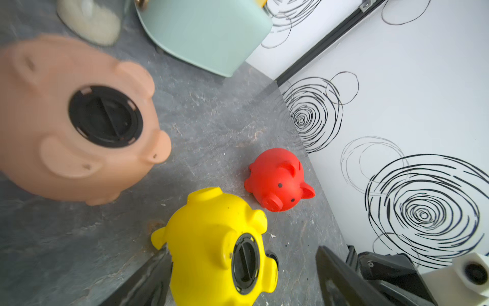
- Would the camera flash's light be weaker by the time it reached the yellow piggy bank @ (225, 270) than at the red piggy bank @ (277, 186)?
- no
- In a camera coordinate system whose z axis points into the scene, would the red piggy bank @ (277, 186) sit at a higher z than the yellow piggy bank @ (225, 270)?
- yes
